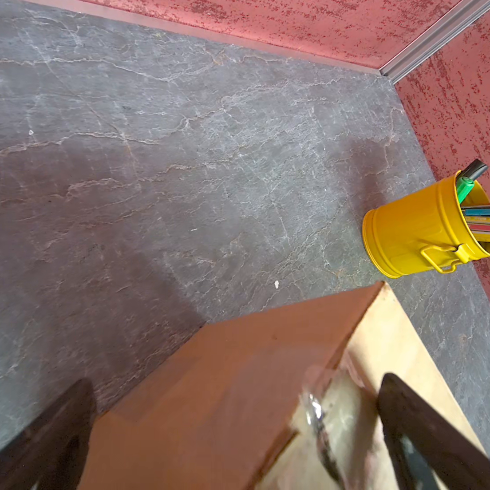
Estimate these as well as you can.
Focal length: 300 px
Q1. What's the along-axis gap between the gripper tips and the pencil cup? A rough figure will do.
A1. Approximately 23cm.

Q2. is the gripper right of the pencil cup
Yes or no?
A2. no

